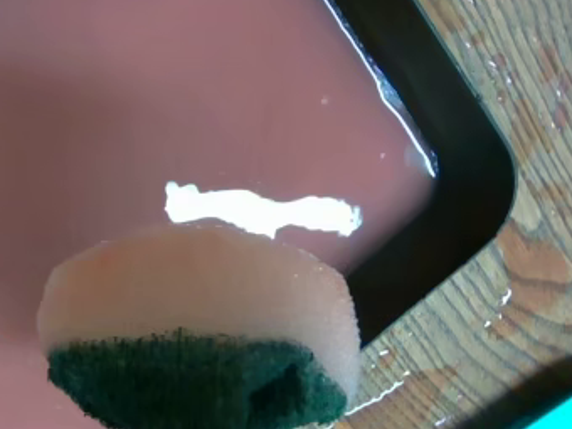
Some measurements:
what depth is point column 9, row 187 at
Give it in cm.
~17.7 cm.

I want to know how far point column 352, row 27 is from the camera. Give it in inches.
~8.0 in.

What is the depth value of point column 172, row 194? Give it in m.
~0.197 m.

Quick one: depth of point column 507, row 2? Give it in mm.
~230 mm.

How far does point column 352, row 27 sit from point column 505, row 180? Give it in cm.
~7.4 cm.

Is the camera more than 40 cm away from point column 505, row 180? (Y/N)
N.

